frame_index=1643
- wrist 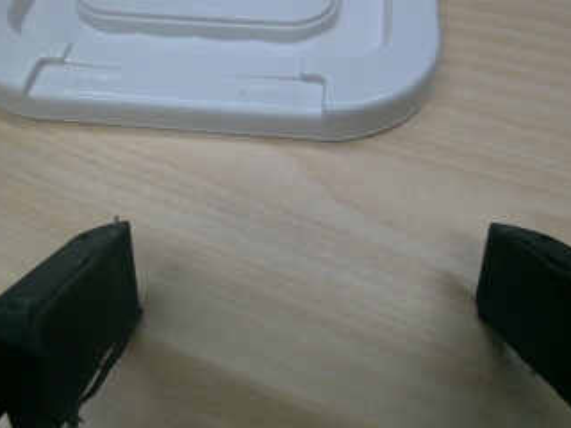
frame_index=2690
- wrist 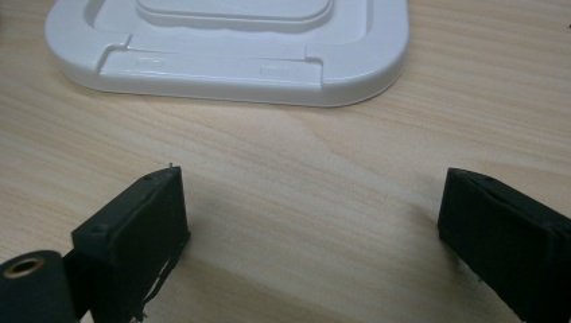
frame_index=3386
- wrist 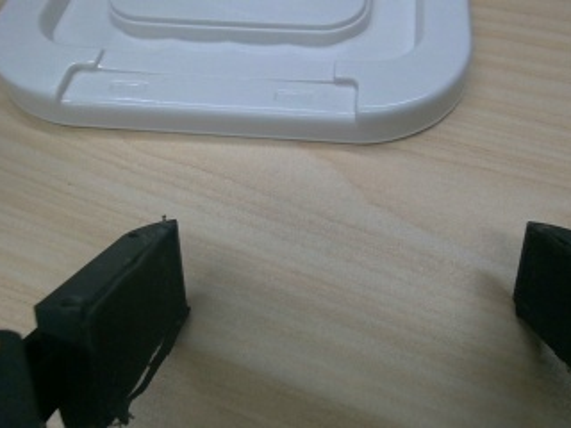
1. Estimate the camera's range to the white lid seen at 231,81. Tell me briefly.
About 4.9in.
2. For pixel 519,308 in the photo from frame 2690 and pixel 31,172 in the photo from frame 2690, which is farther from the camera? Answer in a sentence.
Pixel 31,172 in the photo from frame 2690 lies farther out.
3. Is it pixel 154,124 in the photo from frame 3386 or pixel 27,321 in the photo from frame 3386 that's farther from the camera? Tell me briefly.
Looks like pixel 154,124 in the photo from frame 3386.
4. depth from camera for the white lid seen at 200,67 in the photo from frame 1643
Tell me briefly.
Estimated at 5.1in.
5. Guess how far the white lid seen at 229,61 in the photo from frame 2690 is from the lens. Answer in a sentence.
The white lid seen at 229,61 in the photo from frame 2690 sits about 4.8in away.
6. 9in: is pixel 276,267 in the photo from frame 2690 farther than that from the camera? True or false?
False
